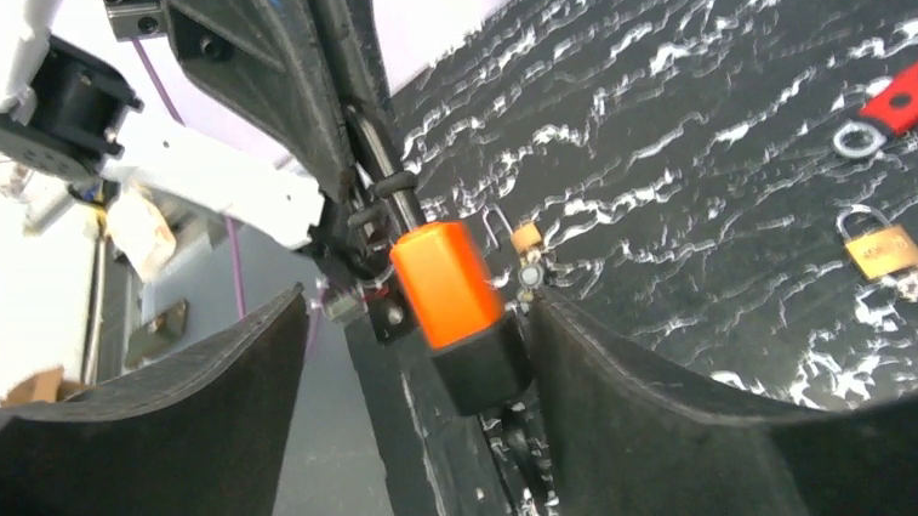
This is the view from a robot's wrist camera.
Question: What's the actual width across the small brass padlock located at column 885, row 251 (centimeters)?
Answer: 4.0 cm

Question: Please tell me how long the small brass padlock located at column 885, row 251 is. [centimeters]
Answer: 6.0 cm

